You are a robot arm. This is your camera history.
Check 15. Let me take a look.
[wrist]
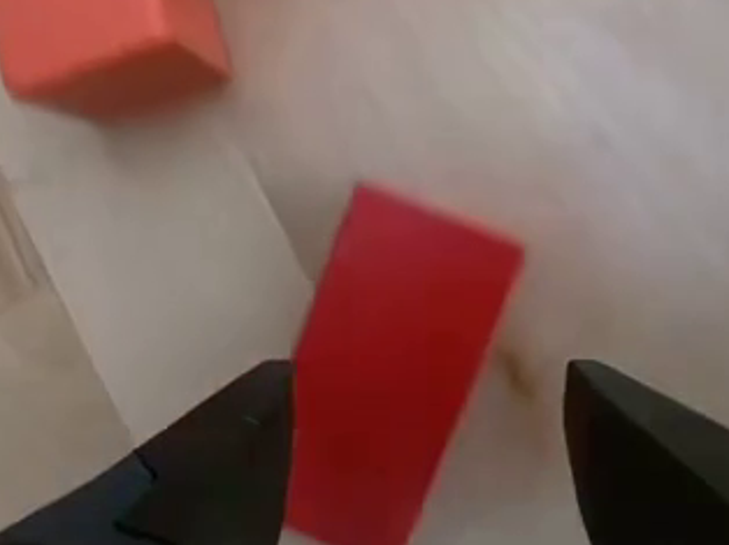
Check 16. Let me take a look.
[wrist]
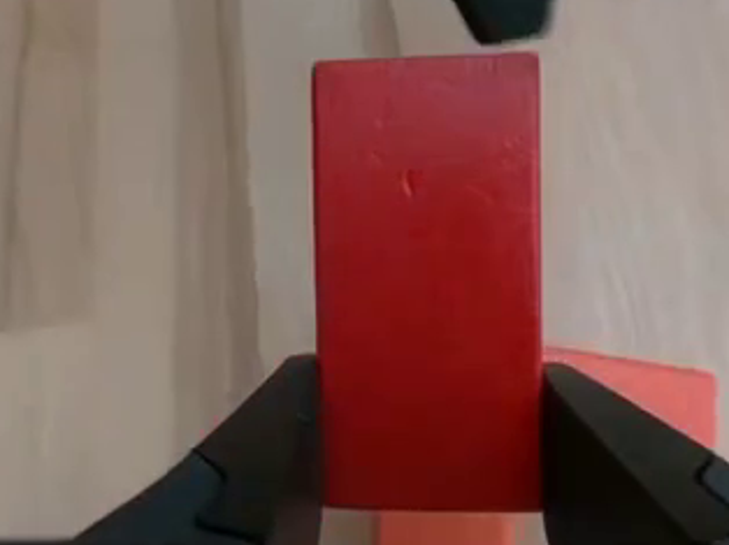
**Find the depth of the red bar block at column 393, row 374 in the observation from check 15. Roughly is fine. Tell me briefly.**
Maybe 123 millimeters.

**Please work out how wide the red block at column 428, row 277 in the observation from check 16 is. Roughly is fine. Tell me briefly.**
Around 29 millimeters, I'd say.

